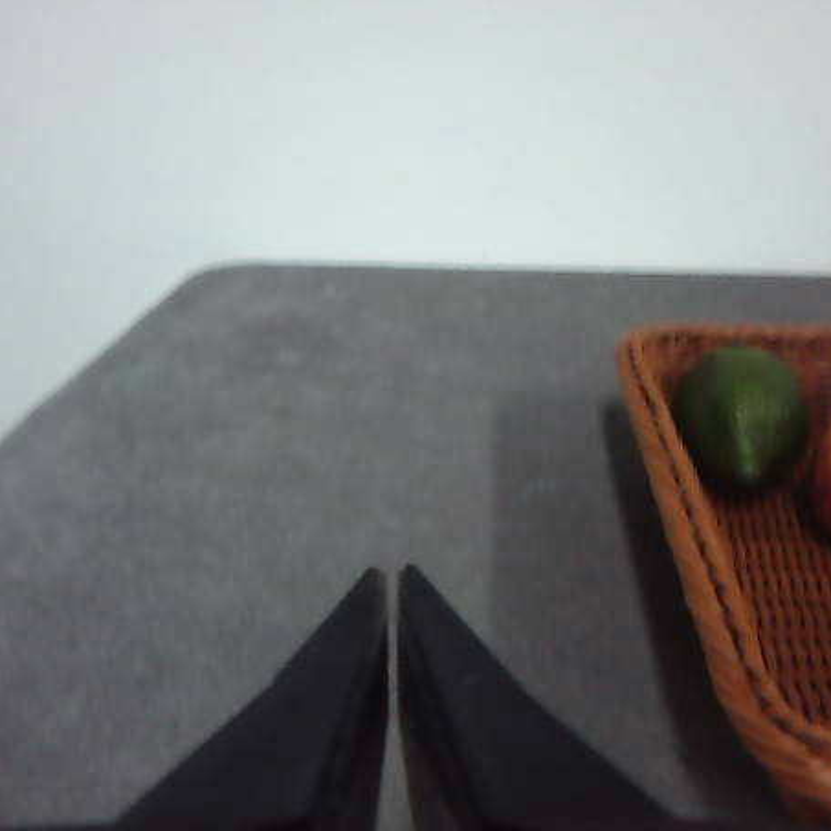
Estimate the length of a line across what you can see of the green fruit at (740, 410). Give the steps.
True size ~ 7.2 cm
Opposite edges: (720, 349), (767, 490)
Apparent size = sqrt((767 - 720)**2 + (490 - 349)**2) = 149 px
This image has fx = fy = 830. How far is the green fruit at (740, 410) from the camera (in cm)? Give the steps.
Distance = focal length * true size / apparent size = 830 * 7.2 / 149 = 40.1 cm
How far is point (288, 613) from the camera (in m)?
0.331
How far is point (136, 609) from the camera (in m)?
0.334
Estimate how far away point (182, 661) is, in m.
0.308
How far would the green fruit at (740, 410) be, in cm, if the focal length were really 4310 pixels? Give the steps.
Distance = focal length * true size / apparent size = 4310 * 7.2 / 149 = 208.3 cm
